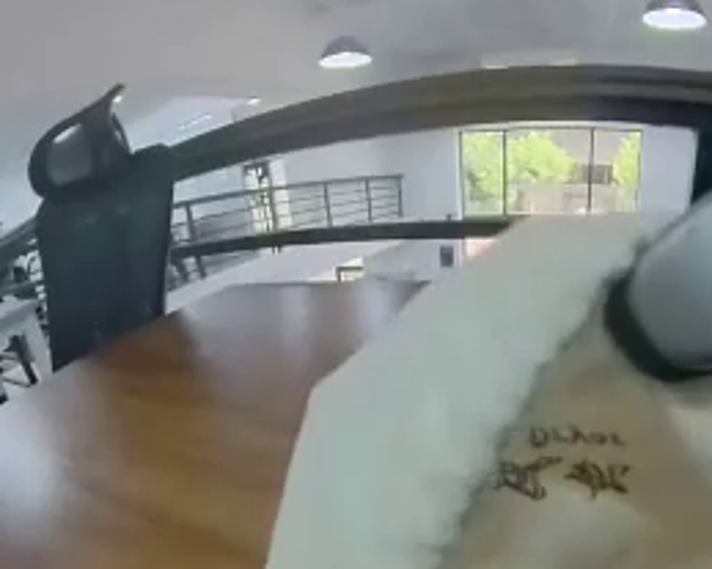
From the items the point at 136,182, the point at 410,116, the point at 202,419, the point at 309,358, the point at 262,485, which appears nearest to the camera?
the point at 262,485

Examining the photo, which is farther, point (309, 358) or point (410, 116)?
point (410, 116)

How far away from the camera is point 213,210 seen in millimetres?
5463

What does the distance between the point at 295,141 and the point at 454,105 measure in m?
0.279

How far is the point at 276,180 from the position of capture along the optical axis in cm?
584.9

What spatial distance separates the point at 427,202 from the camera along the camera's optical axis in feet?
21.662

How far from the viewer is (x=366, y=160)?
685.5 cm

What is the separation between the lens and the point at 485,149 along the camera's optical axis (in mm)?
6074

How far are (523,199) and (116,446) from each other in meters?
6.230

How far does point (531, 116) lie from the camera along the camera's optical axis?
0.541 m

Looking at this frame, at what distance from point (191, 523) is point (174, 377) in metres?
0.220

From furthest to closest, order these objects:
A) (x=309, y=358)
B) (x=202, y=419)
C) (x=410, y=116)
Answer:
(x=410, y=116) > (x=309, y=358) > (x=202, y=419)

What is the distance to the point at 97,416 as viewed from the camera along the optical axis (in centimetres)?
34.7

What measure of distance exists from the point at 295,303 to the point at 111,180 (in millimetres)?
524

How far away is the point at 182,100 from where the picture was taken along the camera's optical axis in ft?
16.113

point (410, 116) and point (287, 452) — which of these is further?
point (410, 116)

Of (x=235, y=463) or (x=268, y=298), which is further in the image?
(x=268, y=298)

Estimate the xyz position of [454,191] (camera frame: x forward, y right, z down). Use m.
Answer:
(6.425, 1.442, -1.460)

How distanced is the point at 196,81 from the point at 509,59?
3794 millimetres

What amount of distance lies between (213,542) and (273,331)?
309 mm

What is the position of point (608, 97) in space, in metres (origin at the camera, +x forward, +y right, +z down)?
(0.475, 0.297, -0.258)

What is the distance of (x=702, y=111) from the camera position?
1.372ft

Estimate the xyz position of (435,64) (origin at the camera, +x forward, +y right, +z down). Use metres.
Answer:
(5.801, 0.958, -3.094)
